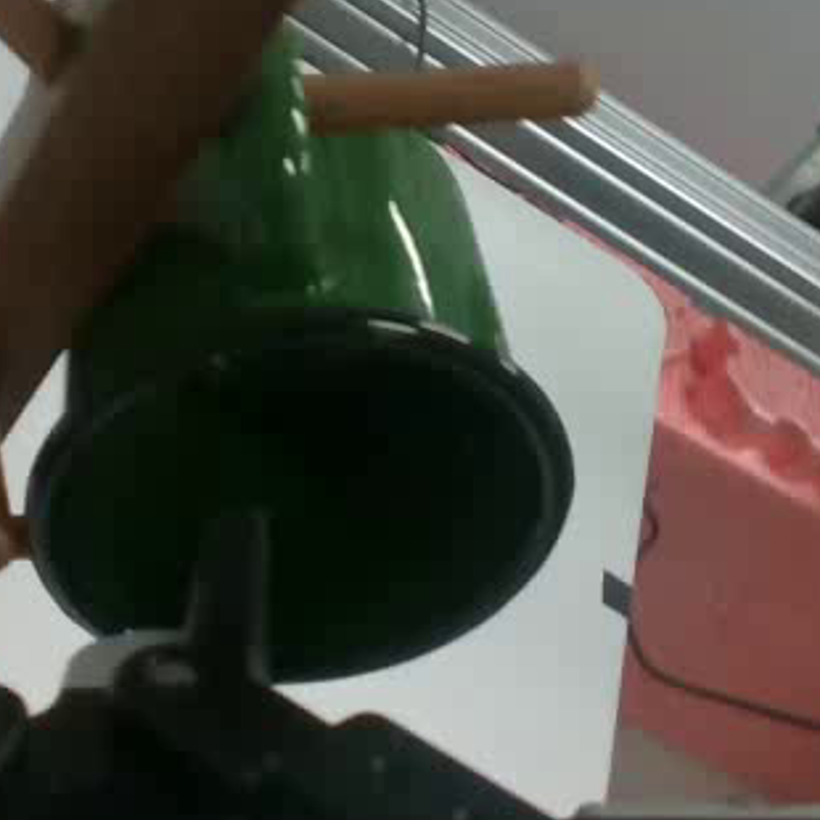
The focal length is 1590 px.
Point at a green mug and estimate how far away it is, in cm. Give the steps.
Pixel: (390, 451)
Endpoints: (117, 285), (537, 567)
Span in the image = √((537 − 117)² + (567 − 285)²) = 506 px
Real span ≈ 9.2 cm
Depth = focal length × real span / span in the image = 1590 × 9.2 / 506 = 28.9 cm
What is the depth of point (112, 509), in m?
0.294
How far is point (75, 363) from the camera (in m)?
0.269
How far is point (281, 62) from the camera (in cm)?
25.5
